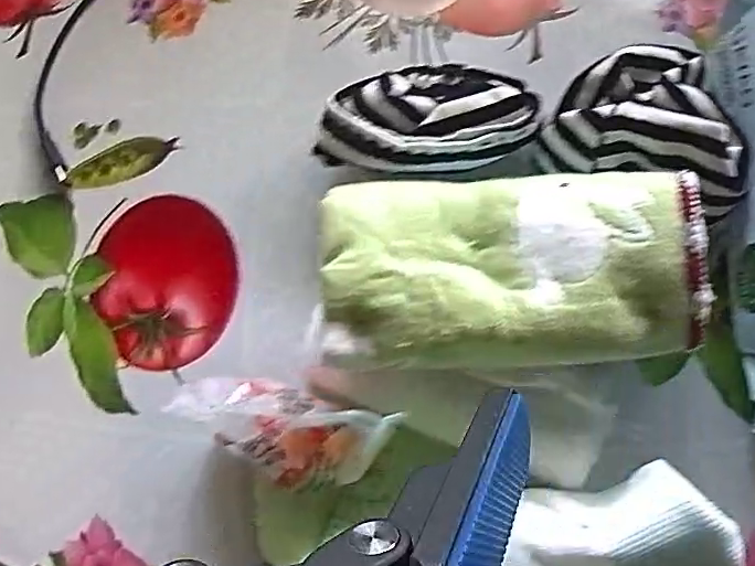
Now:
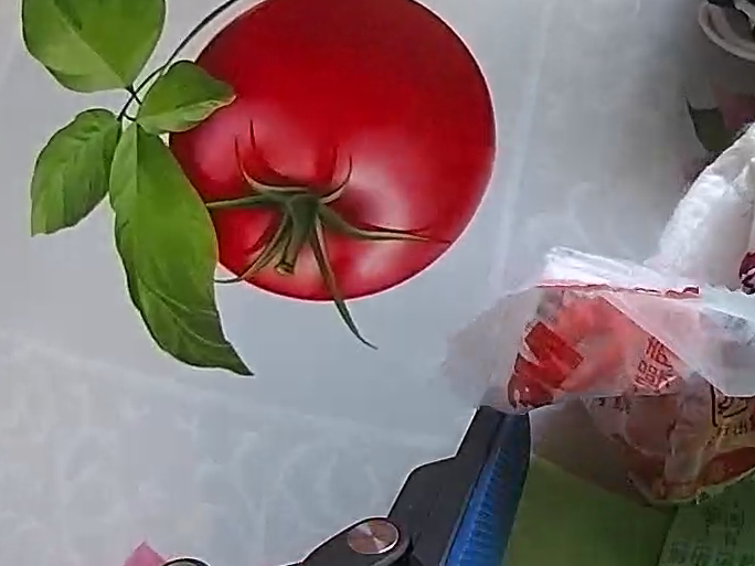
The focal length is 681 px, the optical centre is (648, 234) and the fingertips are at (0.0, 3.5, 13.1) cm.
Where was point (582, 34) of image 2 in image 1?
[284, 196]
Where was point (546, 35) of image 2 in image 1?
[265, 202]
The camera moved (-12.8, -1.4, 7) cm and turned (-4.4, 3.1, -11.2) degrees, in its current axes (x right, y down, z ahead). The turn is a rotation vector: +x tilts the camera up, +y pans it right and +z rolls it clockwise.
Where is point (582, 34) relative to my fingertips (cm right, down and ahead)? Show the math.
In image 1: (284, 196)
Lens distortion: too large to triangulate
Estimated depth ≈ 14.8 cm
Right of the camera ≈ -1.5 cm
Down from the camera ≈ -4.5 cm
From the fingertips = (right, down, depth) - fingertips = (-1.5, -4.5, 14.8) - (0.0, 3.5, 13.1) = (-1.5, -8.0, 1.7) cm
Between the fingers? no
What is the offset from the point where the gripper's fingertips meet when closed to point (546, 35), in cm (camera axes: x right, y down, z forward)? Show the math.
In image 1: (265, 202)
Lens distortion: too large to triangulate
Estimated depth ≈ 14.5 cm
Right of the camera ≈ -2.2 cm
Down from the camera ≈ -4.4 cm
From the fingertips = (right, down, depth) - fingertips = (-2.2, -4.4, 14.5) - (0.0, 3.5, 13.1) = (-2.2, -7.9, 1.4) cm
Between the fingers? no
